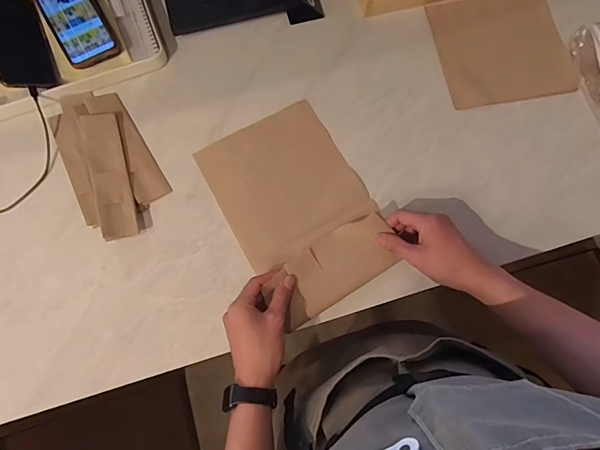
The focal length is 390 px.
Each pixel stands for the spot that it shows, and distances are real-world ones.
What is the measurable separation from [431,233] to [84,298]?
0.479m

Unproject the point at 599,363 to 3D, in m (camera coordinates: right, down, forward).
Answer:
(0.289, 0.134, 0.373)

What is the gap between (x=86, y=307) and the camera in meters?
0.545

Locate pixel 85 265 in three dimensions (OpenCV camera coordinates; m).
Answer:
(-0.308, 0.059, 0.555)

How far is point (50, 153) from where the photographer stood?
1.942ft

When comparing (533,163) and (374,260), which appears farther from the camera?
(533,163)

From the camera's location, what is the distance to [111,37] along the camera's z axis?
609mm

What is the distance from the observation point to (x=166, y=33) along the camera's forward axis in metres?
0.670

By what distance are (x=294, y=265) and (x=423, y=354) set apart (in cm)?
19.4

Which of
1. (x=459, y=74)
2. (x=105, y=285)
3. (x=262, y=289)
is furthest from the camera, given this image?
(x=459, y=74)

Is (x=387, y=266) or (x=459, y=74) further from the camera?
(x=459, y=74)

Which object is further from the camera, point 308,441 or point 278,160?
point 278,160

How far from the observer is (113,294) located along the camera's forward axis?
1.799 ft

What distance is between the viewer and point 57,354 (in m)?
0.529

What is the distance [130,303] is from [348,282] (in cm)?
30.8

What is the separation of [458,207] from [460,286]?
153mm

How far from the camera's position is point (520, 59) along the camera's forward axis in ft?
2.031

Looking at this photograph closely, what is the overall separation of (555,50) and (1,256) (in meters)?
0.901

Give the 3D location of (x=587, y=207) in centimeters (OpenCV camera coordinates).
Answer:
(42.4, -2.6, 57.0)

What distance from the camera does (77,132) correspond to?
1.943ft

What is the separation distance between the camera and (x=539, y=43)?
61.7 centimetres

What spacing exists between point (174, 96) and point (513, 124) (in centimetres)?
54.2

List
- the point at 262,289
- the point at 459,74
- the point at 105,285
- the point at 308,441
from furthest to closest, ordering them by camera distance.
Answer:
the point at 459,74
the point at 105,285
the point at 262,289
the point at 308,441
